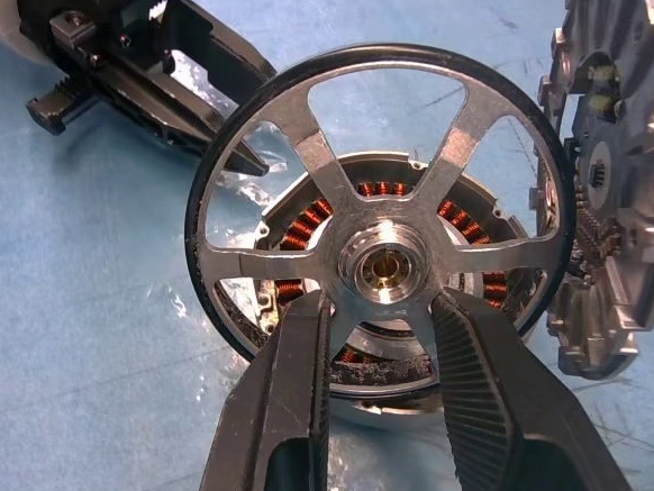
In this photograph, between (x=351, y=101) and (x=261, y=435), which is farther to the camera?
(x=351, y=101)

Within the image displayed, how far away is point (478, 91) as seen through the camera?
0.283 ft

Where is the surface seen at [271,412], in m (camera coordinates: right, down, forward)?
(-0.008, 0.024, 0.063)

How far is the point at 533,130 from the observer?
9.1 cm

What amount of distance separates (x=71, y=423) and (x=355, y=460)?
9.2 centimetres

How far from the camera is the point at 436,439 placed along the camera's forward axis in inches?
5.66

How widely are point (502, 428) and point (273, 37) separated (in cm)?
25.1

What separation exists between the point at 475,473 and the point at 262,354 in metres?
0.04

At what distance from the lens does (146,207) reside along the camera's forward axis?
0.612ft

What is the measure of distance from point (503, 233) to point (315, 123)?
0.09m

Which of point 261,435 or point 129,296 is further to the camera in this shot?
point 129,296

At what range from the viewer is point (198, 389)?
5.85 inches

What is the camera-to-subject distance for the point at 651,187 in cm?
8.0

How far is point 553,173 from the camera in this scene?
0.307 feet

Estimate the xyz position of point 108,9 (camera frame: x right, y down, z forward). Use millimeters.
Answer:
(-79, -85, 160)

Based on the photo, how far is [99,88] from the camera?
0.18 meters

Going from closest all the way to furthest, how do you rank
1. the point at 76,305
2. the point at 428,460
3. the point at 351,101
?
the point at 428,460
the point at 76,305
the point at 351,101

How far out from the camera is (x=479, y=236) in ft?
0.50

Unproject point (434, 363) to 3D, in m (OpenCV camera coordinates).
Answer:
(0.026, 0.028, 0.104)

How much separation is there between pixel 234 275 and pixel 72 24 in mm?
131

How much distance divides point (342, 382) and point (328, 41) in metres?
0.21

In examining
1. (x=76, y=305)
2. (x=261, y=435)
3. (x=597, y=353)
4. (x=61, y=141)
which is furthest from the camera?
(x=61, y=141)

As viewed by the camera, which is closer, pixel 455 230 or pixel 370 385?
pixel 370 385
